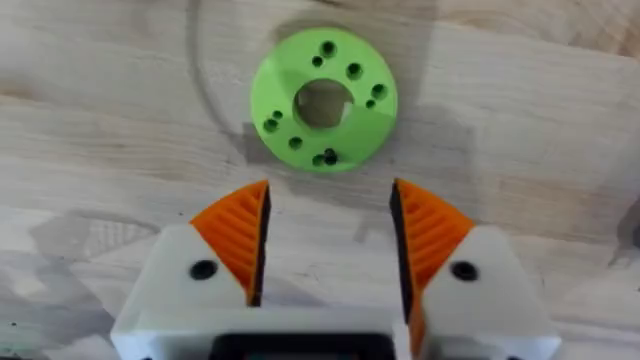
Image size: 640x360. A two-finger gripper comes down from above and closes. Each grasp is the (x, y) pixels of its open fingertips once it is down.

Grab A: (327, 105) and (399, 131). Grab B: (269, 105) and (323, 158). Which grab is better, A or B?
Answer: A

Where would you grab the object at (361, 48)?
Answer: [[230, 88], [329, 104]]

